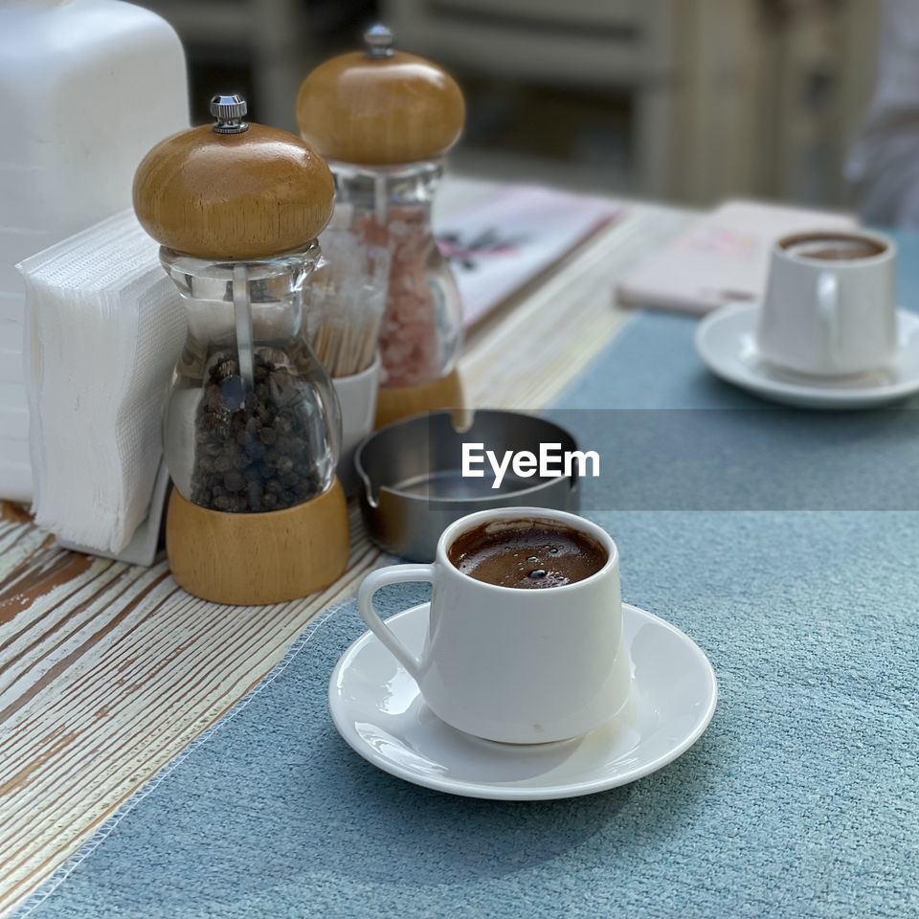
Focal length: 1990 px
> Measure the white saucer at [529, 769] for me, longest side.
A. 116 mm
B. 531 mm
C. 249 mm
A.
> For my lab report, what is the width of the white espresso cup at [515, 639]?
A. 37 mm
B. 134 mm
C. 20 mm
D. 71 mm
D.
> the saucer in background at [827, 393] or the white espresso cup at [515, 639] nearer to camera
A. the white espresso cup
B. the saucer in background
A.
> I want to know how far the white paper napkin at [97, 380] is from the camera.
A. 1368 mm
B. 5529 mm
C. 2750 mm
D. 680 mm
D.
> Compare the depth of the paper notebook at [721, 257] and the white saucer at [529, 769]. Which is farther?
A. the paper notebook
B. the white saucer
A.
